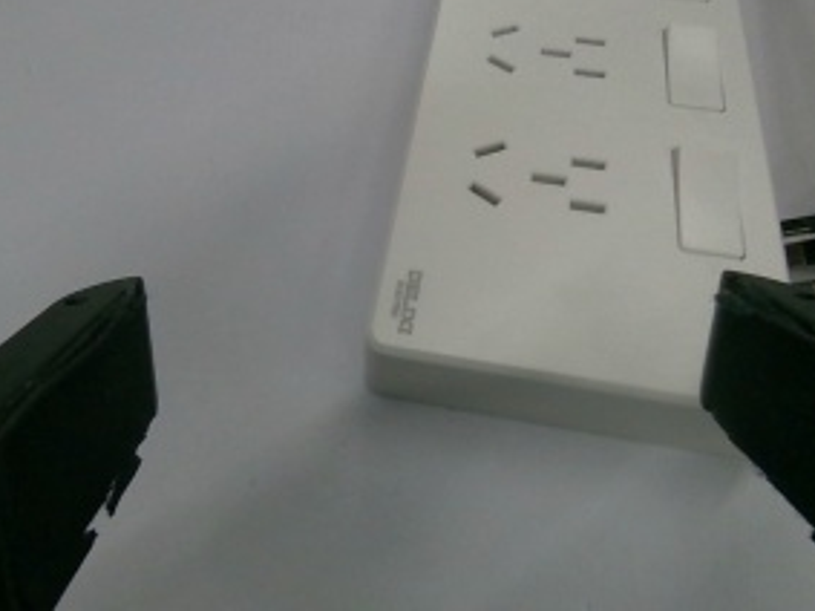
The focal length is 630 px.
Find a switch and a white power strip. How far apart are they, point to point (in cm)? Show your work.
Switch: pixel (692, 41), depth ~ 16.9 cm
White power strip: pixel (586, 203), depth ~ 14.3 cm
Gap in the image plane ~ 6.1 cm
Depth gap = 16.9 - 14.3 = 2.6 cm
Total distance = sqrt(gap in the image plane**2 + depth gap**2) = sqrt(6.1**2 + 2.6**2) = 6.6 cm
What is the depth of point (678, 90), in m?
0.160
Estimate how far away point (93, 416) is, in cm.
7.5
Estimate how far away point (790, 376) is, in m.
0.076
